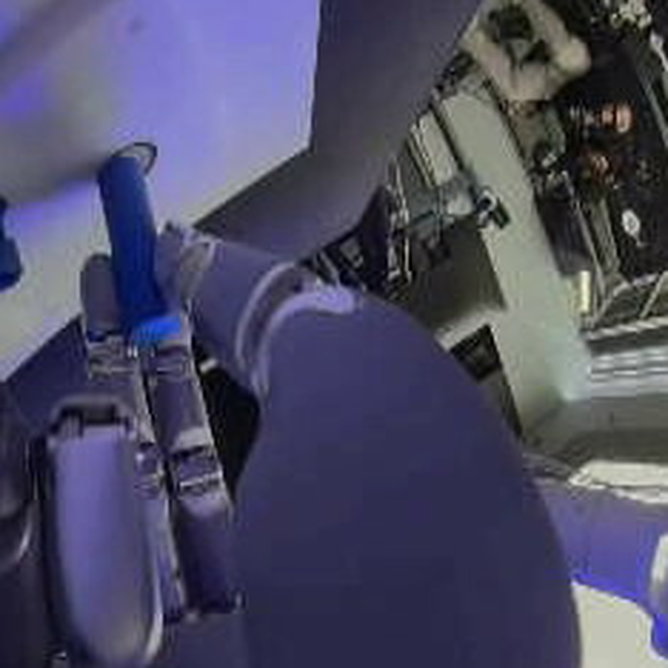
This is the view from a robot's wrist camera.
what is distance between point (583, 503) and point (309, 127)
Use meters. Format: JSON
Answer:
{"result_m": 0.42}
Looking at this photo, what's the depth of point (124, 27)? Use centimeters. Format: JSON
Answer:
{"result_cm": 7}
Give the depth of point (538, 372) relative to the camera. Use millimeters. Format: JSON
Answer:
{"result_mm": 2915}
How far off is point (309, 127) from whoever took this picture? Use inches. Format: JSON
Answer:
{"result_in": 8}
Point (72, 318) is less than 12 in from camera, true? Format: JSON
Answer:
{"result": true}
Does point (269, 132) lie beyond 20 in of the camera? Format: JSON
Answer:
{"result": false}
